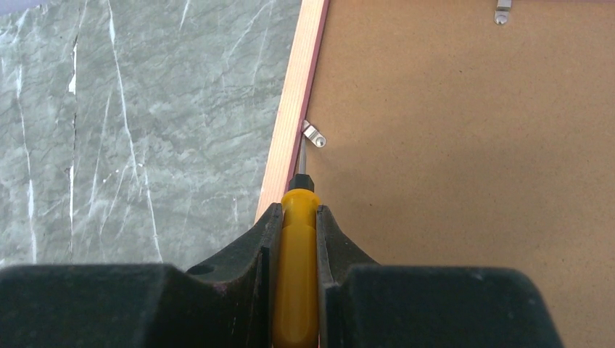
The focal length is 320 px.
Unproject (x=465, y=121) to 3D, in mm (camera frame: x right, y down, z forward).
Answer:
(92, -31, 188)

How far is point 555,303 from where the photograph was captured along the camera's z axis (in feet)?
0.534

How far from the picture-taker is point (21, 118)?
27.1cm

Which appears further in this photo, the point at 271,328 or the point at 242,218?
the point at 242,218

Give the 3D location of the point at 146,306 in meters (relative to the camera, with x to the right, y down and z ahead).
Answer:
(-0.017, 0.014, 0.032)

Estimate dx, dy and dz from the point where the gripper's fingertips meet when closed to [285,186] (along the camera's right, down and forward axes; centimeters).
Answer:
(-1.1, -1.0, 4.1)

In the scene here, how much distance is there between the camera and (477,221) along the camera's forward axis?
6.97 inches

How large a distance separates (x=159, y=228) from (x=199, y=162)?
0.055 m

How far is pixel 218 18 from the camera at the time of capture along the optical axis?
0.808 feet

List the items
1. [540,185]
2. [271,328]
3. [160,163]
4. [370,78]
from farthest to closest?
[160,163] → [370,78] → [540,185] → [271,328]

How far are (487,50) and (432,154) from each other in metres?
0.075

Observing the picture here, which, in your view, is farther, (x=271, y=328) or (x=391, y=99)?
(x=391, y=99)

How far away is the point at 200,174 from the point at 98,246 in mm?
97

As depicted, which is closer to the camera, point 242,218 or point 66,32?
point 242,218

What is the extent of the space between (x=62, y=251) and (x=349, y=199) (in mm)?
225

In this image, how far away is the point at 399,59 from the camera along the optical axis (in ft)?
0.666

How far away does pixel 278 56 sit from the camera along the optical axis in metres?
0.230

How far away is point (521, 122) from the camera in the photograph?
182 mm

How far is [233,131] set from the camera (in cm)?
22.7

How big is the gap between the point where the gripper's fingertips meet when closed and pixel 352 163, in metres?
0.064

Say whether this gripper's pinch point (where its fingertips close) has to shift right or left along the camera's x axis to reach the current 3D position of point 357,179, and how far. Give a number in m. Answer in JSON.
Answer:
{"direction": "right", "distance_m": 0.033}

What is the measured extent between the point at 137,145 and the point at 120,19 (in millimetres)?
116

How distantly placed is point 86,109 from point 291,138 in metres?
0.188

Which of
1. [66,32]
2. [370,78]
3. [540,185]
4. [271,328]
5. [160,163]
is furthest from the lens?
[66,32]

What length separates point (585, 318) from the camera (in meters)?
0.159

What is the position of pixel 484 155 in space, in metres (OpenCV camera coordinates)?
(0.100, -0.010, 0.182)

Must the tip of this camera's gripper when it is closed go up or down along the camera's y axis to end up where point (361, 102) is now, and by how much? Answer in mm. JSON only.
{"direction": "up", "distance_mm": 64}
